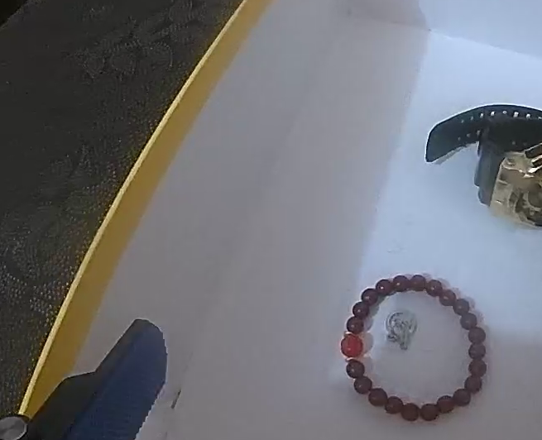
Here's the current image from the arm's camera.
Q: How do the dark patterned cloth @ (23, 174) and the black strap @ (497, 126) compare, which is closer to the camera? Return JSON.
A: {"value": "black strap"}
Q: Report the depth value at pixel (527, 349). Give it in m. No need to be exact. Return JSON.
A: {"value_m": 0.21}
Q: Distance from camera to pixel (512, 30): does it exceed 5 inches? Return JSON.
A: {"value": true}
